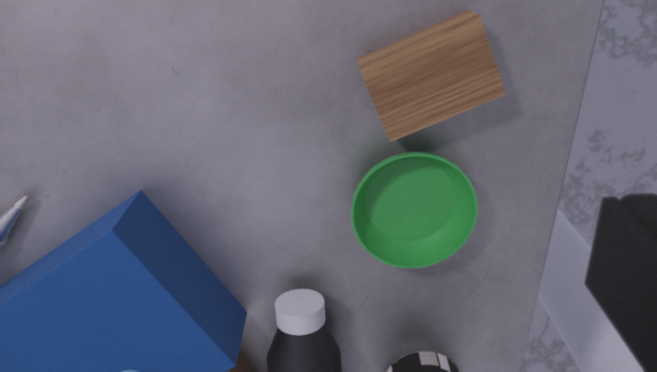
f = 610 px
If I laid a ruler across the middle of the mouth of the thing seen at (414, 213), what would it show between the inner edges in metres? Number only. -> 0.07
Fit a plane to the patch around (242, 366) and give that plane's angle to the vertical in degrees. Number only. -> 0
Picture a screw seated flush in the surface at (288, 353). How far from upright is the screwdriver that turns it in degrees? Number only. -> 34
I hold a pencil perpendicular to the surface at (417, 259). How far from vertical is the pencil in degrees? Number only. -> 72
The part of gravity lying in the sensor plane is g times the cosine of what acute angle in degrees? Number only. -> 67
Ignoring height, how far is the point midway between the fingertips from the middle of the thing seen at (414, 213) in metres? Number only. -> 0.12
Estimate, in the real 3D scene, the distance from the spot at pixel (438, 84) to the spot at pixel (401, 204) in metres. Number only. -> 0.08
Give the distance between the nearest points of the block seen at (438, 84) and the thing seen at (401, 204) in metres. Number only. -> 0.01
